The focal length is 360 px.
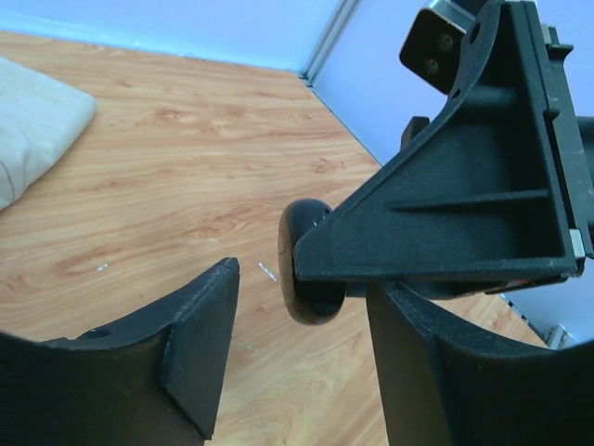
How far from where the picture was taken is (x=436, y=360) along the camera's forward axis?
0.228 feet

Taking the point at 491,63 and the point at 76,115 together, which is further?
the point at 76,115

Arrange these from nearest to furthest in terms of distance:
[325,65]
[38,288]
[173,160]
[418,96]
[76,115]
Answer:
1. [38,288]
2. [76,115]
3. [173,160]
4. [418,96]
5. [325,65]

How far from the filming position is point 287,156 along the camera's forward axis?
555 millimetres

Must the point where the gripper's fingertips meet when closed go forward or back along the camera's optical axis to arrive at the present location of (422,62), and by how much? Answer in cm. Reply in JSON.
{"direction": "forward", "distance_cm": 6.0}

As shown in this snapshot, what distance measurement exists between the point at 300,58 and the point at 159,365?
854mm

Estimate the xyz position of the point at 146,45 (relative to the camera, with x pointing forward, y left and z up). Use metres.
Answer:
(0.579, 0.253, 0.292)

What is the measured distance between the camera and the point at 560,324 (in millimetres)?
630

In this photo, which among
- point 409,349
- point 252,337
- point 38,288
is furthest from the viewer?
point 252,337

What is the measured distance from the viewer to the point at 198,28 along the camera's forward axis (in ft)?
2.011

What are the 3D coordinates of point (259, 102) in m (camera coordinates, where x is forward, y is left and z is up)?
(0.627, 0.075, 0.214)

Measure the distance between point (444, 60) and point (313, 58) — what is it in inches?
27.70

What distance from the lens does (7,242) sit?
0.913 ft

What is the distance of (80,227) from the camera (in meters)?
0.316

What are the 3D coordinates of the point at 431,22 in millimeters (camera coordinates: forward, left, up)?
(189, -68, 107)

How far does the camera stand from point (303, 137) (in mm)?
621

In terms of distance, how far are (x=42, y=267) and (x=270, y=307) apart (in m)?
0.195

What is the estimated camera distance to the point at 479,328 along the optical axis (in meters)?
0.085

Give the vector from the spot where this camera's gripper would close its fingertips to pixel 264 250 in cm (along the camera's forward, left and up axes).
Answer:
(25.6, 4.2, -0.8)

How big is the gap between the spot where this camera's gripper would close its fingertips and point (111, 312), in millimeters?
206

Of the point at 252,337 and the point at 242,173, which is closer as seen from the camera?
the point at 252,337

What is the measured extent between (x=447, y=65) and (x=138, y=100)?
15.94 inches

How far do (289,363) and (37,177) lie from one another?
0.906 ft

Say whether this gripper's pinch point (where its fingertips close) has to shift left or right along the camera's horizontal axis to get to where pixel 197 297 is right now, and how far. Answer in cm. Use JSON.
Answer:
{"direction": "left", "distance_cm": 2.9}

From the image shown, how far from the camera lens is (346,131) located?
72.5cm

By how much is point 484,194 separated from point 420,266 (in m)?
0.035
